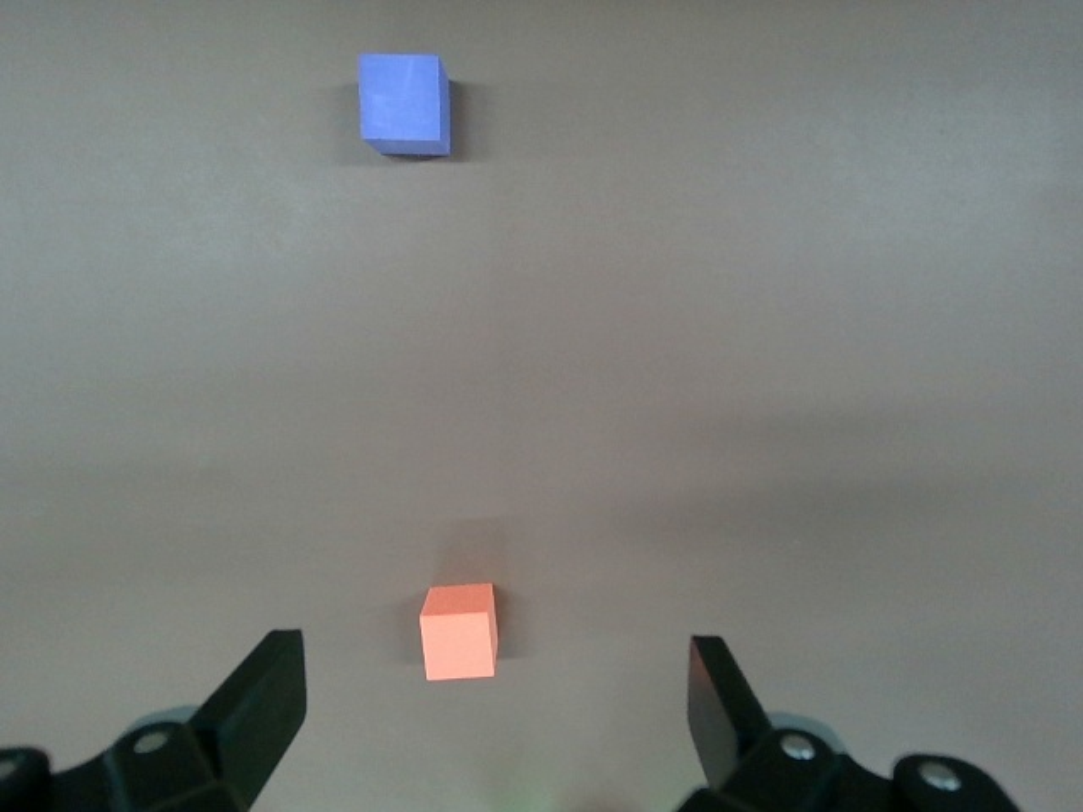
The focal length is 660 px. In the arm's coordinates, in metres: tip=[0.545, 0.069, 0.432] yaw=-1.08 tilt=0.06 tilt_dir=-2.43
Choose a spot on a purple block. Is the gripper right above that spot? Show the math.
Purple block: at (403, 104)
Spot straight below the gripper: (523, 393)
Gap right in the picture: about -0.085 m
Gap up in the picture: about 0.229 m
Picture right, in the arm's axes = (cos(yaw), sin(yaw)) = (cos(-1.08), sin(-1.08)) = (0.471, -0.882)
Picture up, in the arm's axes = (-sin(yaw), cos(yaw)) = (0.882, 0.471)
Move = gap right * picture right + gap up * picture up = -0.085 * (0.471, -0.882) + 0.229 * (0.882, 0.471) = (0.162, 0.183) m
Goal = tip + move = (0.545, 0.069) + (0.162, 0.183) = (0.707, 0.252) m
Length of the move = sqrt(0.162^2 + 0.183^2) = 0.244 m
Lined up (within 0.02 m)? 0.244 >= 0.02, so no
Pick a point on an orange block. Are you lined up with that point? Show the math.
Orange block: at (461, 631)
Spot straight below the gripper: (523, 393)
Gap right in the picture: about -0.057 m
Gap up in the picture: about -0.205 m
Picture right, in the arm's axes = (cos(yaw), sin(yaw)) = (cos(-1.08), sin(-1.08)) = (0.471, -0.882)
Picture up, in the arm's axes = (-sin(yaw), cos(yaw)) = (0.882, 0.471)
Move = gap right * picture right + gap up * picture up = -0.057 * (0.471, -0.882) + (-0.205) * (0.882, 0.471) = (-0.208, -0.046) m
Goal = tip + move = (0.545, 0.069) + (-0.208, -0.046) = (0.337, 0.023) m
Length of the move = sqrt((-0.208)^2 + (-0.046)^2) = 0.213 m
Lined up (within 0.02 m)? 0.213 >= 0.02, so no
